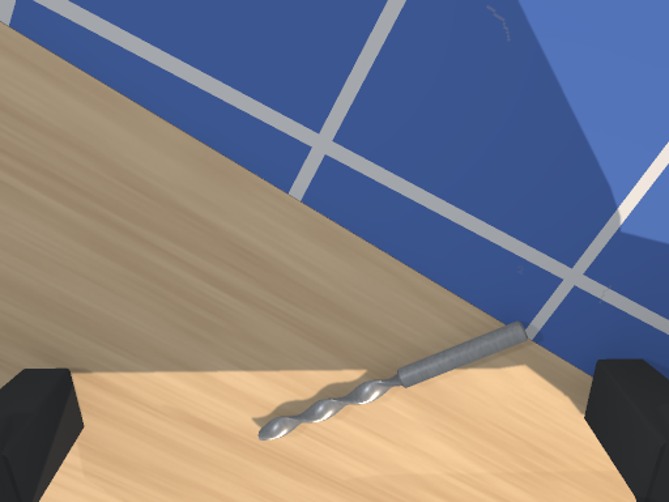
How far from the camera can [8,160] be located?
0.096 meters

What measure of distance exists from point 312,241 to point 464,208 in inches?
1.14

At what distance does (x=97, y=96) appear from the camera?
0.300 feet

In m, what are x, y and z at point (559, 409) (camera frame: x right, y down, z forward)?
(0.049, 0.035, 0.117)

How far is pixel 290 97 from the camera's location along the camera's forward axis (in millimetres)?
92

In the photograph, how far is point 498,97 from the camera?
0.303 ft

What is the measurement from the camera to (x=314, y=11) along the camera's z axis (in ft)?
0.286

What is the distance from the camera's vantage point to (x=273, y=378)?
4.46 inches

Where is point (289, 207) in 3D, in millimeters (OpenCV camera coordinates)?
(-8, -8, 99)

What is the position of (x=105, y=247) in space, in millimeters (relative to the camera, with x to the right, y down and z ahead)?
(-44, -1, 102)

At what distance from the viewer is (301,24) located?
8.8cm

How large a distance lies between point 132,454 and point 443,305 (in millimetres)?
77

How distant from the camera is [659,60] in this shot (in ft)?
0.296

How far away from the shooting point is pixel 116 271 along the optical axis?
10.4cm
